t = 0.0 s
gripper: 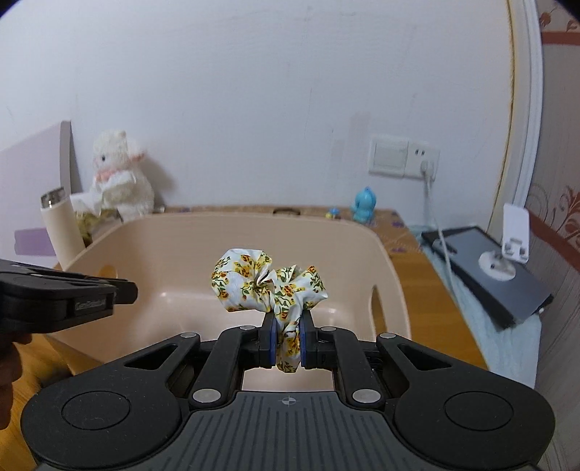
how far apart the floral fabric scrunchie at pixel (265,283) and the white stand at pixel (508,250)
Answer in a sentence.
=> The floral fabric scrunchie at pixel (265,283) and the white stand at pixel (508,250) sit about 499 millimetres from each other.
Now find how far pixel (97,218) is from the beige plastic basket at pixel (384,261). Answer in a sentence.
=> A string stretched from the beige plastic basket at pixel (384,261) to pixel (97,218) would measure 519 millimetres.
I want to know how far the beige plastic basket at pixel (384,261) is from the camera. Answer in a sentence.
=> The beige plastic basket at pixel (384,261) is at a depth of 220 millimetres.
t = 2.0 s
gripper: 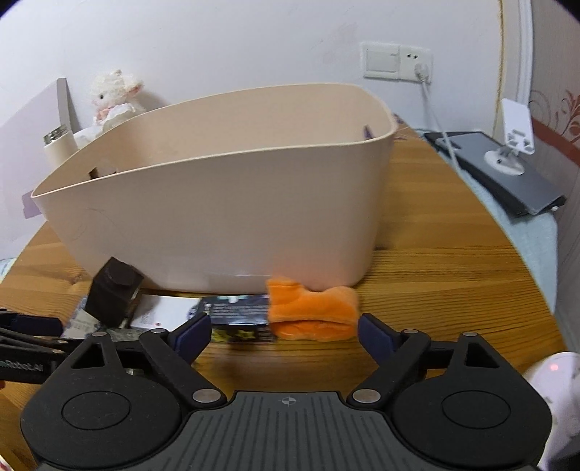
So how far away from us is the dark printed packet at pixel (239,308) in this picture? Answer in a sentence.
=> Judging by eye, the dark printed packet at pixel (239,308) is 170 millimetres from the camera.
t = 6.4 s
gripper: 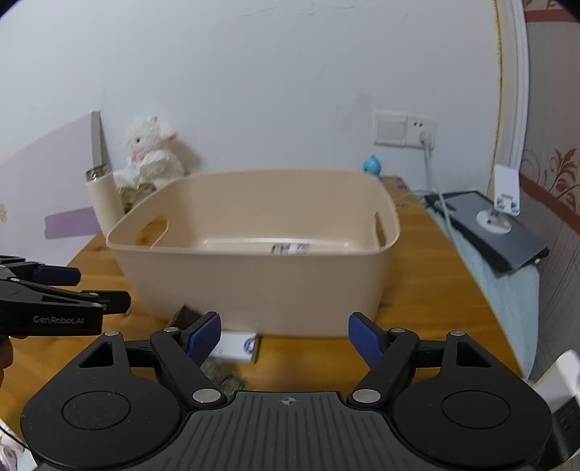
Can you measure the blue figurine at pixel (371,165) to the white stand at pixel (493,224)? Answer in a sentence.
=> Taking depth into account, the blue figurine at pixel (371,165) and the white stand at pixel (493,224) are 332 millimetres apart.
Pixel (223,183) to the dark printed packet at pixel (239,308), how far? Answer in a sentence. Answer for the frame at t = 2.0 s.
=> Between pixel (223,183) and the dark printed packet at pixel (239,308), the distance is 84 millimetres.
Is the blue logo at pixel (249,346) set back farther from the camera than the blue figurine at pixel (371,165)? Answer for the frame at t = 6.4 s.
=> no
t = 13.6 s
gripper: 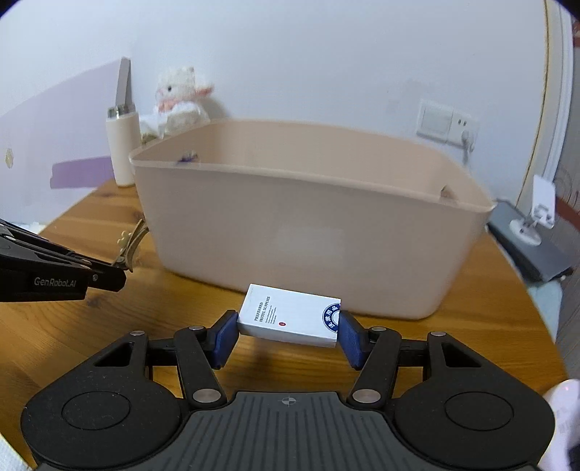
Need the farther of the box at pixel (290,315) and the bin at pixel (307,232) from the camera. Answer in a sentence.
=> Of the pair the box at pixel (290,315) and the bin at pixel (307,232), the one farther out is the bin.
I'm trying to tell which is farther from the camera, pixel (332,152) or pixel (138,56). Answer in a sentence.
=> Depth comparison of pixel (332,152) and pixel (138,56): the farther is pixel (138,56).
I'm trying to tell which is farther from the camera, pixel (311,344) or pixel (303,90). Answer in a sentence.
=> Seen from the camera, of pixel (311,344) and pixel (303,90) the further one is pixel (303,90).
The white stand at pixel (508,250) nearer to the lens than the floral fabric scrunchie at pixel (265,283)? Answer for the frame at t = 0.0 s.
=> no
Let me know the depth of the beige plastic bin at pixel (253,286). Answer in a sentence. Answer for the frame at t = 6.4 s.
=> The beige plastic bin at pixel (253,286) sits 221 millimetres from the camera.
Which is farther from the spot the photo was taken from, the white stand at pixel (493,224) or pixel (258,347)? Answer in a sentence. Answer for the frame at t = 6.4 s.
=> Out of the white stand at pixel (493,224) and pixel (258,347), the one further from the camera is the white stand at pixel (493,224).
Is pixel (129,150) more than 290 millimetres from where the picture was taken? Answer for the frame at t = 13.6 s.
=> yes
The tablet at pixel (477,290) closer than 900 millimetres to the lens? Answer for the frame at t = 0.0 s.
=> yes
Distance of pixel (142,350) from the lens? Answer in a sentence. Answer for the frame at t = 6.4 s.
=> The distance from the camera to pixel (142,350) is 78 millimetres.
